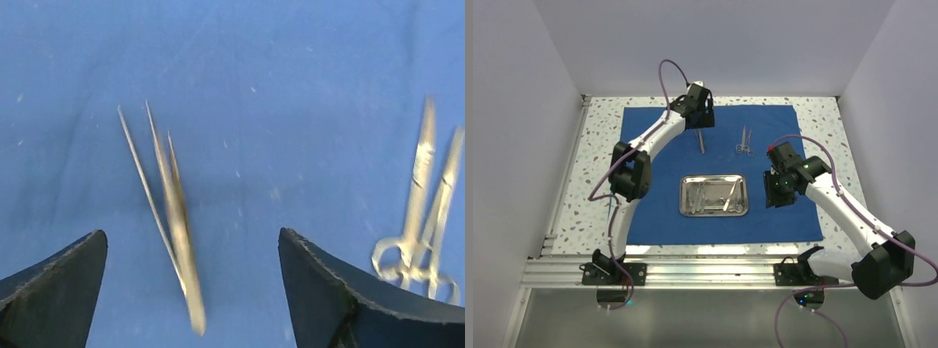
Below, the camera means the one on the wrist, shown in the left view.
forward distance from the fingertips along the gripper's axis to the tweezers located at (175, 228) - 2 inches.
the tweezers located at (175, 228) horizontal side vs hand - Left.
